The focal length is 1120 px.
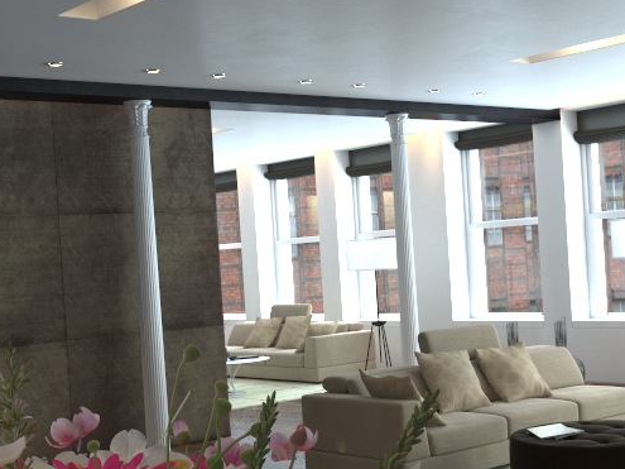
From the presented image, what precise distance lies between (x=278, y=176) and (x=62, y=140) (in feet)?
25.7

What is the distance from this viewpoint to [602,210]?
40.9 ft

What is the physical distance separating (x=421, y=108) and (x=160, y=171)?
2.85 meters

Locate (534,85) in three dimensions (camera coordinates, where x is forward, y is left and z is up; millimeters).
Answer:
(10361, -2042, 1366)

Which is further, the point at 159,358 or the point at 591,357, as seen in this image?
the point at 591,357

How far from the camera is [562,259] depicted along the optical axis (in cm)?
1243

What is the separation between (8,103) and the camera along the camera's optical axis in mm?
8707

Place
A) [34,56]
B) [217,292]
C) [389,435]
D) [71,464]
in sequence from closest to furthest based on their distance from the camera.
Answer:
[71,464] < [389,435] < [34,56] < [217,292]

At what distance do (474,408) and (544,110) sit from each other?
518cm

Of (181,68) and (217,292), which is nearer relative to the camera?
(181,68)

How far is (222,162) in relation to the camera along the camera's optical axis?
16119mm

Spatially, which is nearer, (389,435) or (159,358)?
(389,435)

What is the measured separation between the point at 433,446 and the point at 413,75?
3.47 meters

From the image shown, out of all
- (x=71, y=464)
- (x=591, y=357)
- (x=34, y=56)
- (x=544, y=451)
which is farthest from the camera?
(x=591, y=357)

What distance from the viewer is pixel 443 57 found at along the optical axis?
28.2 ft

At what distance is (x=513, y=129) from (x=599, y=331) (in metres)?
2.68

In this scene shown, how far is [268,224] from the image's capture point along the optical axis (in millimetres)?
16892

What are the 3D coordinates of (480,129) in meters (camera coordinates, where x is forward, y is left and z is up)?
(13.68, -2.04, 1.27)

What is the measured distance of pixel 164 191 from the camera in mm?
9566

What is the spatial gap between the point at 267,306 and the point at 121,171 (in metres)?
7.71

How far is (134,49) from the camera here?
756 cm

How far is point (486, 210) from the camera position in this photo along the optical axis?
13754 mm

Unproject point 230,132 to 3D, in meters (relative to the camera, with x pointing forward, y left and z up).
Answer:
(12.52, 0.91, 1.14)
